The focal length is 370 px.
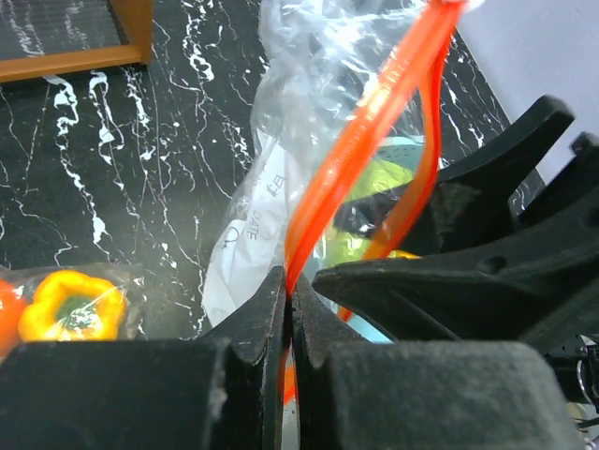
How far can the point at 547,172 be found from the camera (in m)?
0.687

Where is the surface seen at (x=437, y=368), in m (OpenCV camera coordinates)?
(0.012, 0.012, 0.031)

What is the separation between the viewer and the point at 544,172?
68.3 cm

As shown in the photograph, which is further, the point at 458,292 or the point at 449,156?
the point at 449,156

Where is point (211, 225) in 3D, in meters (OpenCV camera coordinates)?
(-0.093, -0.002, 0.421)

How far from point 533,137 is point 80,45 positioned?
48.2 cm

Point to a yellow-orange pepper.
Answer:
[70, 305]

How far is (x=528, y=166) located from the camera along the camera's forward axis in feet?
0.562

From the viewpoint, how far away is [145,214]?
15.70 inches

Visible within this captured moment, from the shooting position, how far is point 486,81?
2.300 ft

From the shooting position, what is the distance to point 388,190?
189 mm

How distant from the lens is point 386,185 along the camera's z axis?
0.622 feet

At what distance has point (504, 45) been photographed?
2.307ft

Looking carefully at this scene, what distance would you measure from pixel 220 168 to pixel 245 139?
5.6 centimetres

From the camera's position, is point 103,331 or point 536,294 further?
point 103,331

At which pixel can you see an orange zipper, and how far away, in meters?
[374,122], 0.108 meters

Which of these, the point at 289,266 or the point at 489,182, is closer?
the point at 289,266

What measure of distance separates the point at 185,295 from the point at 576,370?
1.574 feet

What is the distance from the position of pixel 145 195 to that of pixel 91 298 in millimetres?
148
